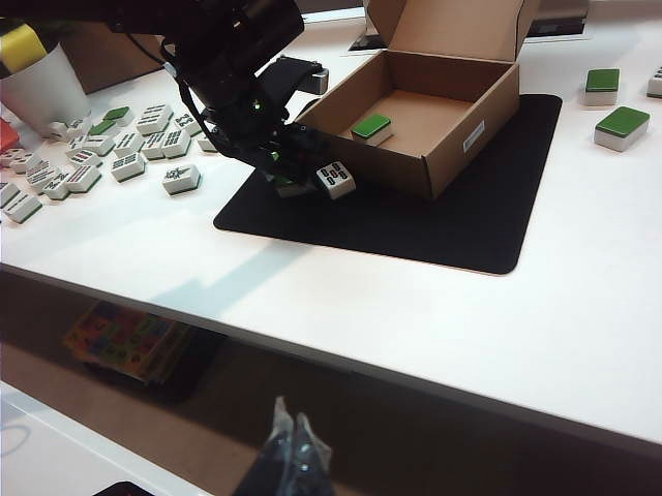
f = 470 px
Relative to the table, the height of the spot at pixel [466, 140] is 4 centimetres.
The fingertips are 26 centimetres off the table.
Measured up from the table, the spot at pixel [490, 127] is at 2 centimetres.
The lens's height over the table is 35 centimetres.
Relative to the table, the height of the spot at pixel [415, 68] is 5 centimetres.
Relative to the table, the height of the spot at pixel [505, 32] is 8 centimetres.
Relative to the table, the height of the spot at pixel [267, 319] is 0 centimetres.
